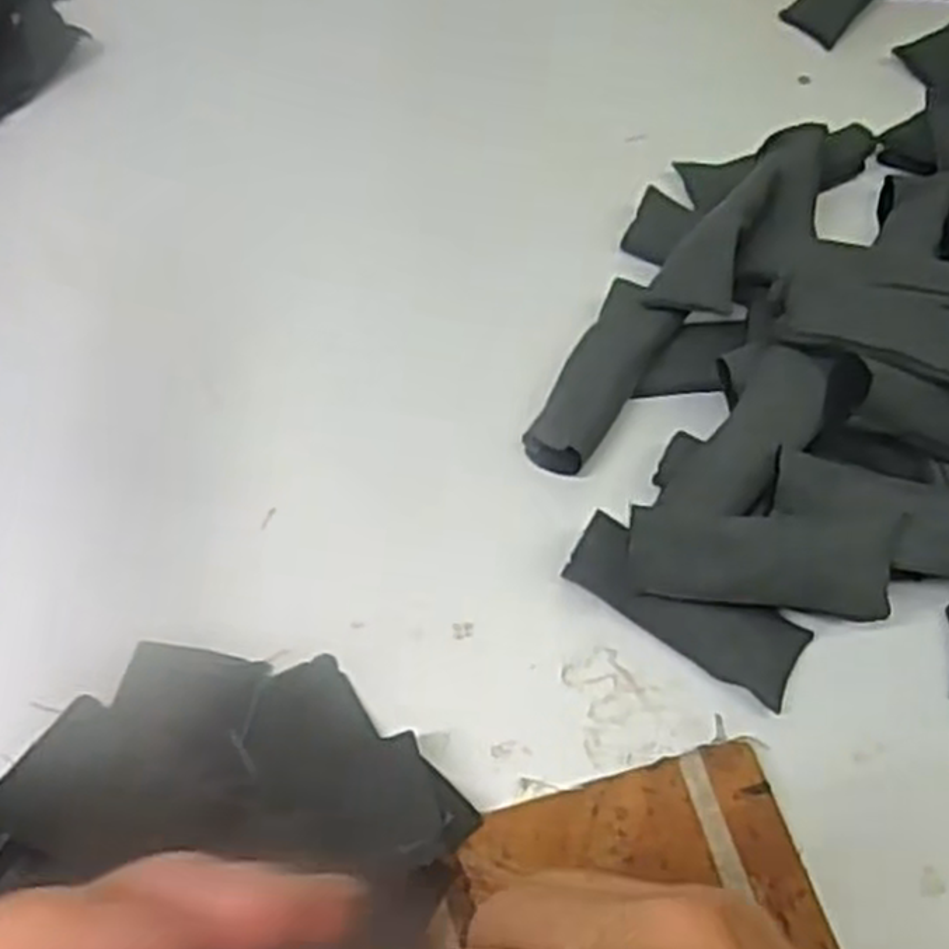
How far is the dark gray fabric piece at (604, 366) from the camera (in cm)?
50.8
